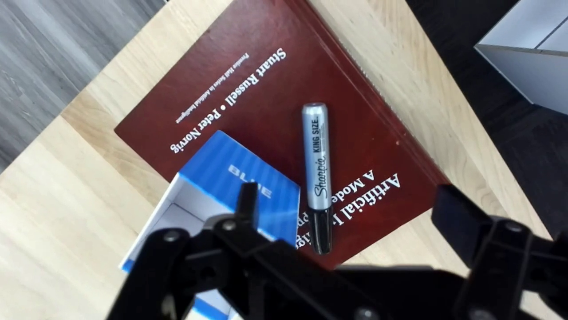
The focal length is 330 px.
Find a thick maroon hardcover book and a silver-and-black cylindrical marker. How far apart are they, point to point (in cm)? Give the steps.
Thick maroon hardcover book: at (267, 63), depth: about 26.0 cm
Silver-and-black cylindrical marker: at (314, 111), depth: about 25.2 cm
Offset in the image plane: about 5.4 cm
Depth offset = 26.0 - 25.2 = 0.8 cm
Distance = sqrt(offset in the image plane^2 + depth offset^2) = sqrt(5.4^2 + 0.8^2) = 5.5 cm
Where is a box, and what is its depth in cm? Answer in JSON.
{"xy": [223, 166], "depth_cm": 24.2}
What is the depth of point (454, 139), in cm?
30.9
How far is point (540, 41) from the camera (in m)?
0.804
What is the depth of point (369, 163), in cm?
28.3
